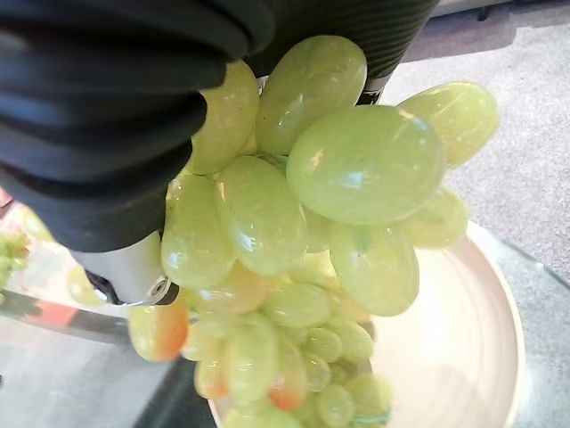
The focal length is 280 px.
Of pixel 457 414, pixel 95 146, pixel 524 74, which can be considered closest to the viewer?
pixel 95 146

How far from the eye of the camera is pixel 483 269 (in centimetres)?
16.2

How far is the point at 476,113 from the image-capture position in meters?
0.08

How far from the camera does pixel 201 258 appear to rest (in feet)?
0.25

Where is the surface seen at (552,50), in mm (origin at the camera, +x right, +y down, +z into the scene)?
(753, -484, 746)

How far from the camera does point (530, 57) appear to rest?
2.499 ft

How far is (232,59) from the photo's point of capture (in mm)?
64

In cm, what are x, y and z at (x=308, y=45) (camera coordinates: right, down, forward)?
(0.9, -5.1, 7.8)

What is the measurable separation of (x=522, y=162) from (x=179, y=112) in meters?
0.82

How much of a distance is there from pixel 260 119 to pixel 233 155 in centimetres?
1.4

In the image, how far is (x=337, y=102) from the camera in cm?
7.9

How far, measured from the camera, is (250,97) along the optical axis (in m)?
0.08

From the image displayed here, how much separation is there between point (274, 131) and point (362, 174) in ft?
0.10

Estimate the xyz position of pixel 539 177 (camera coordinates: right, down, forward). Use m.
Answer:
(0.562, -0.108, 0.598)

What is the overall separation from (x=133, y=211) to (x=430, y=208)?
0.09 metres

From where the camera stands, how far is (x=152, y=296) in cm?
8.0

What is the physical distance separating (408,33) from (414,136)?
0.04 meters

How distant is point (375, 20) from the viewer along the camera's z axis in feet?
0.24

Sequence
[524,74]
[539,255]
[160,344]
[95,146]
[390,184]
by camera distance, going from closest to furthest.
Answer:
[95,146] < [390,184] < [160,344] < [539,255] < [524,74]

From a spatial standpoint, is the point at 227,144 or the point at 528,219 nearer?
the point at 227,144

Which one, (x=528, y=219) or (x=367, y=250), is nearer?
(x=367, y=250)

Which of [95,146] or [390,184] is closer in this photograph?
[95,146]

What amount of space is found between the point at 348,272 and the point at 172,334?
67 mm
